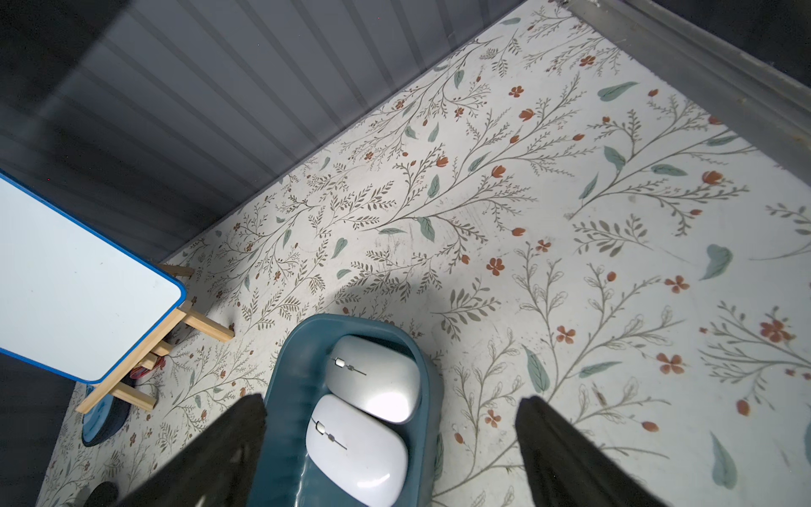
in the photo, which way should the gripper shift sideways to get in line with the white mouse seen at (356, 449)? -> Left.
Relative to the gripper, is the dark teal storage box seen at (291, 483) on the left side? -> Yes.
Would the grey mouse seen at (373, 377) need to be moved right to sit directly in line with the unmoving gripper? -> Yes.
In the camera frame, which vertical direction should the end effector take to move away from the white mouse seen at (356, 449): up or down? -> Up.
